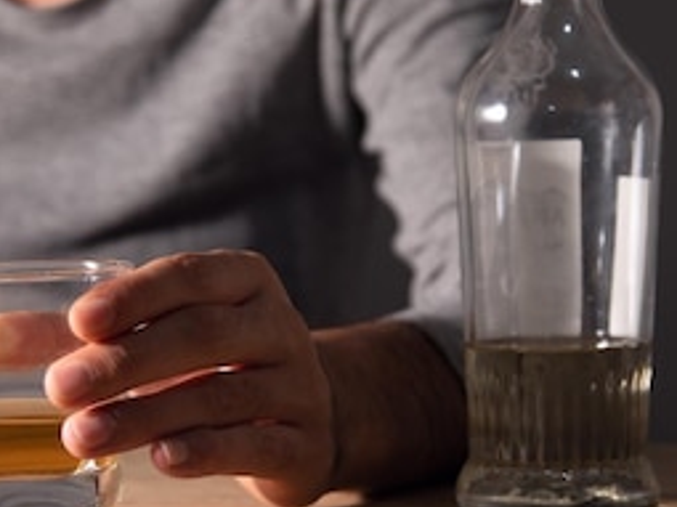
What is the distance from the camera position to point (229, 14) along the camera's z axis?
1.74m

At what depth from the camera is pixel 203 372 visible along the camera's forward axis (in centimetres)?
100

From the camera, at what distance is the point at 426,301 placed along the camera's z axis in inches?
56.0

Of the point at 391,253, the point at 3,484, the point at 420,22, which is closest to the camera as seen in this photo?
the point at 3,484

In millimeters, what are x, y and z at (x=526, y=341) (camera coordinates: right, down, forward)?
(95, 44, 1013)

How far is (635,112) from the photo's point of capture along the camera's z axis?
1.01 metres

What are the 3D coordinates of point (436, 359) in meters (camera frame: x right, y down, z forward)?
(0.06, 0.06, 1.22)

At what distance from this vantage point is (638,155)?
1.01 metres

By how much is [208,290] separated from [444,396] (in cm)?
25

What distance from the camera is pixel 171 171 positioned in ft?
5.66

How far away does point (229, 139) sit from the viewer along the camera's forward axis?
5.70 feet

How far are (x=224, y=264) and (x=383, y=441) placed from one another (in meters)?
0.17

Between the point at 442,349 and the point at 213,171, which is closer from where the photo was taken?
the point at 442,349

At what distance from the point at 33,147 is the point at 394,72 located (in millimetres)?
321

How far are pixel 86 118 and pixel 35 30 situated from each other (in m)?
0.09

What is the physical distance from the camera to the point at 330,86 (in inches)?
69.0

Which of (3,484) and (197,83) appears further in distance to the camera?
(197,83)

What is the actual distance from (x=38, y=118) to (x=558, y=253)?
81cm

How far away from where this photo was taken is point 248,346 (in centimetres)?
98

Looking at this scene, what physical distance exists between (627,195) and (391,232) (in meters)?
0.99

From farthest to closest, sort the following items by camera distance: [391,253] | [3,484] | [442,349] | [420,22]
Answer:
[391,253]
[420,22]
[442,349]
[3,484]

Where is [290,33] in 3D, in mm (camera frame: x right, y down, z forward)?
(-42, -191, 1730)
